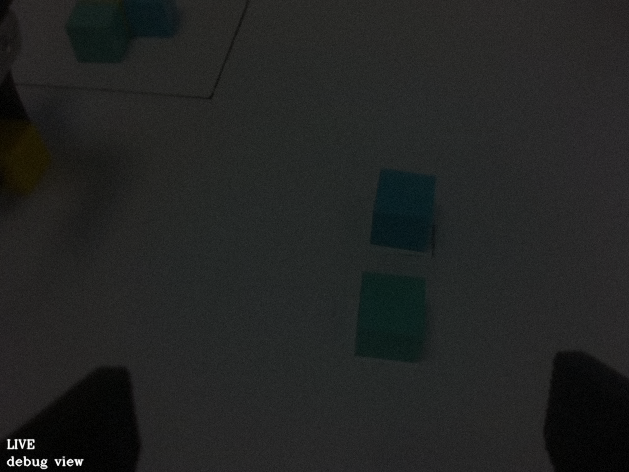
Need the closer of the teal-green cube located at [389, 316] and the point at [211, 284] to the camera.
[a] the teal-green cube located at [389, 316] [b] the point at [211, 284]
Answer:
a
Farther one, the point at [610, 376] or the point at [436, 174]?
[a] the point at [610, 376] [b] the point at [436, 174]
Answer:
b
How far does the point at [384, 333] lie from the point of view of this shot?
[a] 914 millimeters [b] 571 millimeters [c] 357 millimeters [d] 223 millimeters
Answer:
c
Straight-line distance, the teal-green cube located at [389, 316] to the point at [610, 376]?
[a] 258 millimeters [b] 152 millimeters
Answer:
a
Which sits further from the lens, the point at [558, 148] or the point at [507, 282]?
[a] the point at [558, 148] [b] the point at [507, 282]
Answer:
a
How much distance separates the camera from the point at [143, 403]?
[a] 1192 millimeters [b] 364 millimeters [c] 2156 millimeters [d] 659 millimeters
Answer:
b
